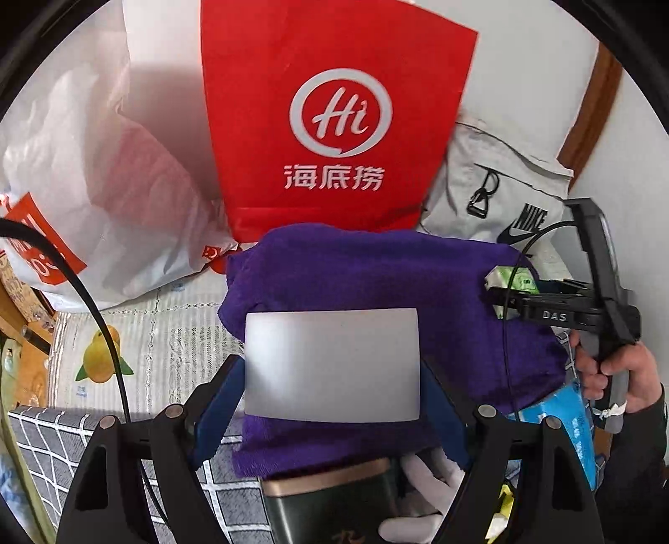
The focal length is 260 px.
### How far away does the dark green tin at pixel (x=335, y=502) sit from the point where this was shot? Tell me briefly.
Roughly 0.110 m from the viewpoint.

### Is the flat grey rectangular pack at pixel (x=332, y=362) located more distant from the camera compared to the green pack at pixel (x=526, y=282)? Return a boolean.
False

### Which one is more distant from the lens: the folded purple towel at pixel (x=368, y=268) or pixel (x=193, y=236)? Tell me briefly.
the folded purple towel at pixel (x=368, y=268)

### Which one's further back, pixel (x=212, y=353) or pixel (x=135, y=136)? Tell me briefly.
Pixel (x=212, y=353) is deeper.

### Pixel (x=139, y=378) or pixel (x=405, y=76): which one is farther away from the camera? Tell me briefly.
I'd go with pixel (x=139, y=378).

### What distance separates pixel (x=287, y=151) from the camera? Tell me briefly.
Roughly 0.200 m.

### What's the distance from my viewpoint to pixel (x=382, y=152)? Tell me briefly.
Depth: 0.210 m.

